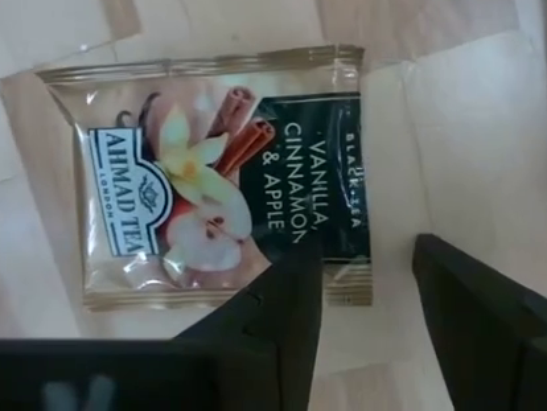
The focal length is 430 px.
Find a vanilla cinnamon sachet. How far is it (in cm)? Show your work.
Pixel: (218, 148)
Endpoints: (76, 186), (363, 174)
Size in the image = sqrt((363 - 76)^2 + (186 - 174)^2) = 287 px
Real size ≈ 6.0 cm
Depth = focal length * real size / size in the image = 430 * 6.0 / 287 = 9.0 cm
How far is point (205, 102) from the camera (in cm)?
8.6
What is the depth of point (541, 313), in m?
0.066
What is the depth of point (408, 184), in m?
0.087
